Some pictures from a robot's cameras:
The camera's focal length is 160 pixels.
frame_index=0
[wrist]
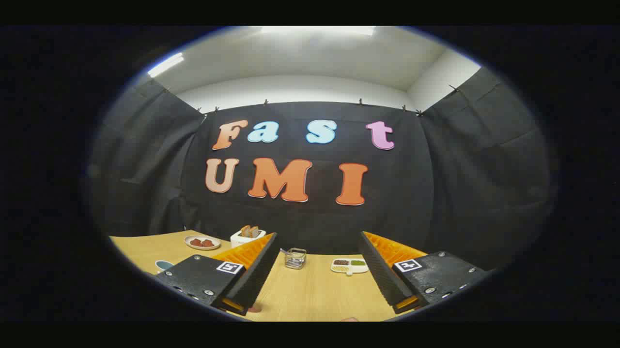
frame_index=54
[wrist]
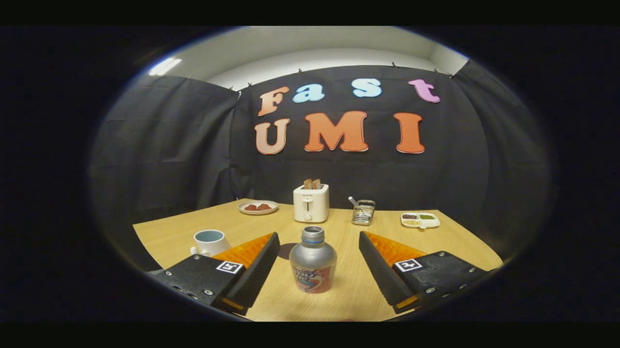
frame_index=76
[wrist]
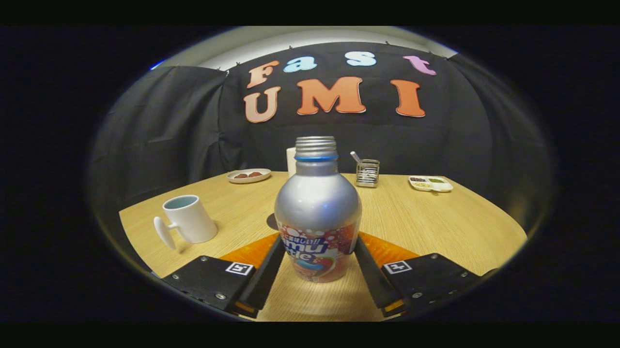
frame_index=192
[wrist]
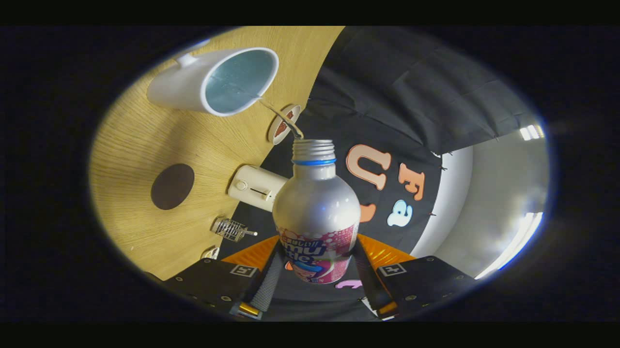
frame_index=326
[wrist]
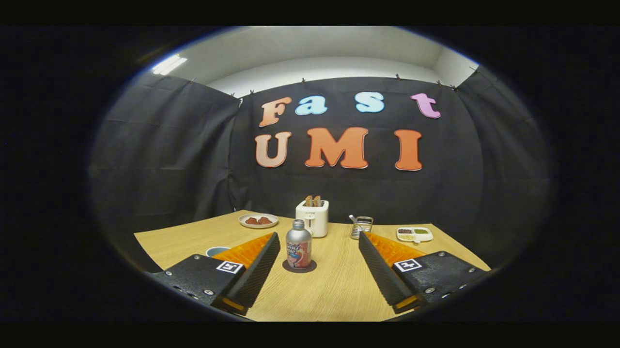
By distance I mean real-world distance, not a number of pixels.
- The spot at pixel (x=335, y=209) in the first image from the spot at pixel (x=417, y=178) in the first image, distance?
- 57.9 cm
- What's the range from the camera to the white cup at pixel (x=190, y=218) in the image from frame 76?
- 17.7 cm
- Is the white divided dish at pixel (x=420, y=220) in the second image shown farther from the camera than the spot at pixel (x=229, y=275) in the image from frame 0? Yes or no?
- yes
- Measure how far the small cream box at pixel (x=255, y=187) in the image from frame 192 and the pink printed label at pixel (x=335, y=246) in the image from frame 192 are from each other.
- 37.4 cm
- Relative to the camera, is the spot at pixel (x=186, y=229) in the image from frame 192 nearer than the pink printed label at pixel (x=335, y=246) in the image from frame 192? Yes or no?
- no
